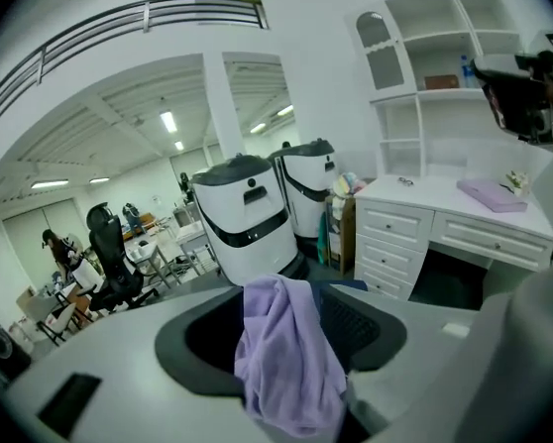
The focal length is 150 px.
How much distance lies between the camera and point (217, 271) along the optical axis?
1576 millimetres

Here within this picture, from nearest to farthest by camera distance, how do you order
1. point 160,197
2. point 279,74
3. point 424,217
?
1. point 424,217
2. point 279,74
3. point 160,197

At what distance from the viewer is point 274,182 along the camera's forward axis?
3.322 ft

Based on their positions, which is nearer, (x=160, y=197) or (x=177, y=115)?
(x=177, y=115)

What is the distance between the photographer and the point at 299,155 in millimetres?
1164

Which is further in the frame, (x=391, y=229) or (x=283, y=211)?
(x=283, y=211)

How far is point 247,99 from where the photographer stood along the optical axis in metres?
3.18

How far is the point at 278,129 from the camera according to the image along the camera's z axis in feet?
18.27

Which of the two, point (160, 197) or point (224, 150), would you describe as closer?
point (224, 150)

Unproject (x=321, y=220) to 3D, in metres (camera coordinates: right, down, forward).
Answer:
(0.368, -0.006, 1.191)

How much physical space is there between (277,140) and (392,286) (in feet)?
20.85

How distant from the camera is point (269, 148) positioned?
19.302 feet

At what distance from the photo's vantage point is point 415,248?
21.79 inches

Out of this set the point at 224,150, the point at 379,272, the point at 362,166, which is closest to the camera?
the point at 379,272

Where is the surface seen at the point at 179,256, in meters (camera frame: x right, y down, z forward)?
(-1.888, 0.694, 2.658)

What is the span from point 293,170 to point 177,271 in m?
2.51

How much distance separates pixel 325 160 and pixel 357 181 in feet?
1.28

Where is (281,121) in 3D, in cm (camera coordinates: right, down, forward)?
(17.5, -378.3, 498.2)

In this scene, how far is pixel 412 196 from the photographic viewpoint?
540 millimetres

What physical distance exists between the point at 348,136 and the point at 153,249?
2551 millimetres

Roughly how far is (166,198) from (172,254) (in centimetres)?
362.7

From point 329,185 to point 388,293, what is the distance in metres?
0.99

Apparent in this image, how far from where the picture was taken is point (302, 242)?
4.992ft
